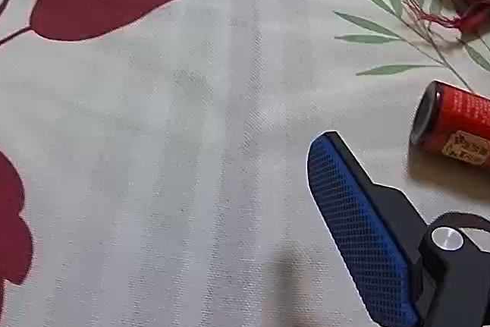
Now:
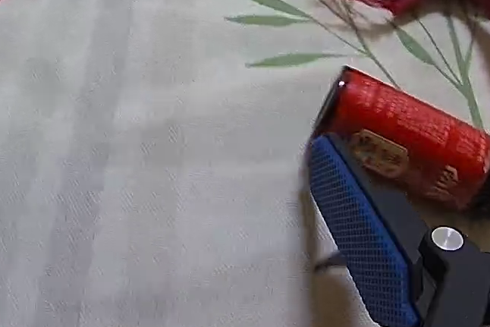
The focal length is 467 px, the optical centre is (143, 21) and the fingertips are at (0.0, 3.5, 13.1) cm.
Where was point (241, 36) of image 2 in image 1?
[349, 52]
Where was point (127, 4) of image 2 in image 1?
[253, 26]
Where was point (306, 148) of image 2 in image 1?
[409, 141]
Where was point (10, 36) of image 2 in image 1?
[152, 52]
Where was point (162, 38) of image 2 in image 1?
[287, 53]
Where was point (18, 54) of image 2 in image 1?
[164, 68]
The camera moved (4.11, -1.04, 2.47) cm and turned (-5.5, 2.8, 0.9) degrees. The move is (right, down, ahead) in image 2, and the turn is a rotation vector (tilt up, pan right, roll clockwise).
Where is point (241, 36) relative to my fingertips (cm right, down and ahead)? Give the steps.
In image 1: (349, 52)
Lens distortion: too large to triangulate
Depth by eye ≈ 15.1 cm
Right of the camera = (x − centre x) × depth / focal length = (241 − 143) × 15.1 / 467 = 3.2 cm
Down from the camera = (y − centre y) × depth / focal length = (36 − 21) × 15.1 / 467 = 0.5 cm
From the fingertips = (right, down, depth) − fingertips = (3.2, 0.5, 15.1) − (0.0, 3.5, 13.1) = (3.2, -3.0, 2.0) cm
Between the fingers? no
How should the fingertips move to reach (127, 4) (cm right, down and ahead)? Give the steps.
In image 1: (253, 26)
Lens distortion: small
Corrected for the turn = (253, 26) rotated by (5.5, -2.8, -0.9) degrees = (229, -20)
Shift in x = 229 − 127 = 102 px
Pixels from centre = 229 − 143 = 86 px
Depth = (focal length × move right − pixels from centre × move ahead) / shift = (467 × 4.11 − 86 × 2.47) / 102 = (1919.37 − 212.42) / 102 = 1706.95 / 102 = 16.7 cm
Right of the camera = (x − centre x) × depth / focal length = (127 − 143) × 16.7 / 467 = -0.6 cm
Down from the camera = (y − centre y) × depth / focal length = (4 − 21) × 16.7 / 467 = -0.6 cm
From the fingertips = (right, down, depth) − fingertips = (-0.6, -0.6, 16.7) − (0.0, 3.5, 13.1) = (-0.6, -4.1, 3.6) cm
Between the fingers? no
